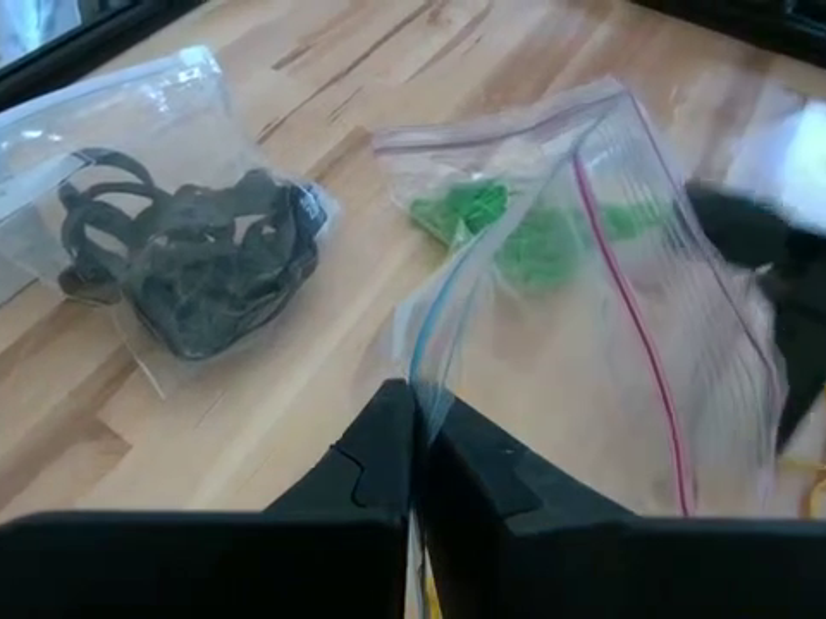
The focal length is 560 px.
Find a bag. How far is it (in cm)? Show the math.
Position in the image: (129, 198)
Edges: (50, 95), (249, 334)
Span in pixels = sqrt((249 - 50)^2 + (334 - 95)^2) = 311 px
Real span: about 14.7 cm
Distance = focal length * real span / span in pixels = 560 * 14.7 / 311 = 26.5 cm
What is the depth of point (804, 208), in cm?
34.7
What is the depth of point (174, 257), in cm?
24.1
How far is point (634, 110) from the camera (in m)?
0.393
